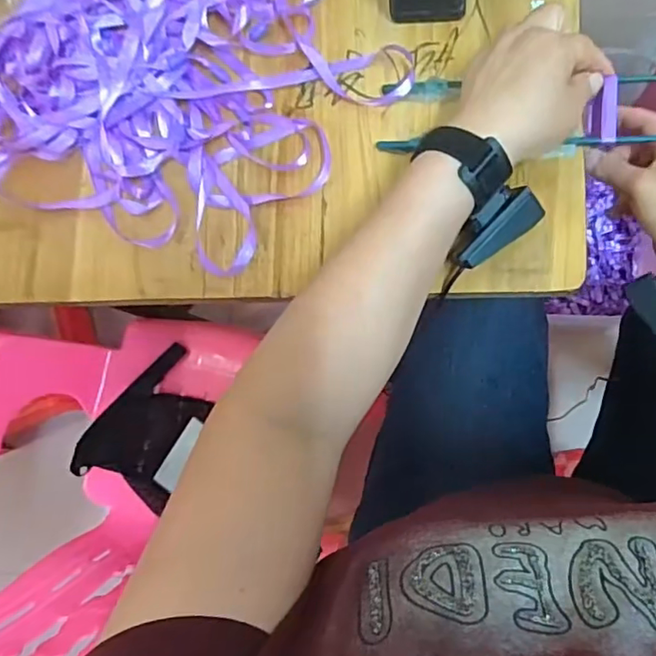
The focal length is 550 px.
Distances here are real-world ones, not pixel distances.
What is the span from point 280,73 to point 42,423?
1.061m

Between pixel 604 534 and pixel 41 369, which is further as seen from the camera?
pixel 41 369

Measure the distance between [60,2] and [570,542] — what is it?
578 mm

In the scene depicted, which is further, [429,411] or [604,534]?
[429,411]

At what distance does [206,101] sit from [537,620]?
458mm

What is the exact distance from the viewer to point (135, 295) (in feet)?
1.583

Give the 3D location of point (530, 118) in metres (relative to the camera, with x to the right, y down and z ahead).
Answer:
(0.136, -0.135, 0.350)

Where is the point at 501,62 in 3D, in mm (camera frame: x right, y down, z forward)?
(121, -176, 365)

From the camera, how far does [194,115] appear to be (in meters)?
0.495

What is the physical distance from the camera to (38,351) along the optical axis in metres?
0.887

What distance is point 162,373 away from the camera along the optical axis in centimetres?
95.6

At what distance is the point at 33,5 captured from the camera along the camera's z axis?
1.774ft

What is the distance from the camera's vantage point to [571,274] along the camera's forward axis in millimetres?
379

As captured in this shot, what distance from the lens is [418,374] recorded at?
0.539 m

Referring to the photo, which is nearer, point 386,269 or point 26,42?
point 386,269

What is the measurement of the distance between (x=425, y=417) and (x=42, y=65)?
1.434 ft

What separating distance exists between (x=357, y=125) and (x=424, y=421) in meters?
0.269

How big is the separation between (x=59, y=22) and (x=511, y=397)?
514 mm

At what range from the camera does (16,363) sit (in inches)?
33.89

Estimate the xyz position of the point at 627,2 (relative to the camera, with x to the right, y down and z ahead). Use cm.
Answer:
(67.5, -71.8, 115.9)

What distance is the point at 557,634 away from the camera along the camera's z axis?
0.202 m

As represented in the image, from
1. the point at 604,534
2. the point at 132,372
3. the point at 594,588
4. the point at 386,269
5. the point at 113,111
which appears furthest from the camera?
the point at 132,372

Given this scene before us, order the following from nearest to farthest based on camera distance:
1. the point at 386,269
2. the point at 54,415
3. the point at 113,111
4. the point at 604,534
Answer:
1. the point at 604,534
2. the point at 386,269
3. the point at 113,111
4. the point at 54,415
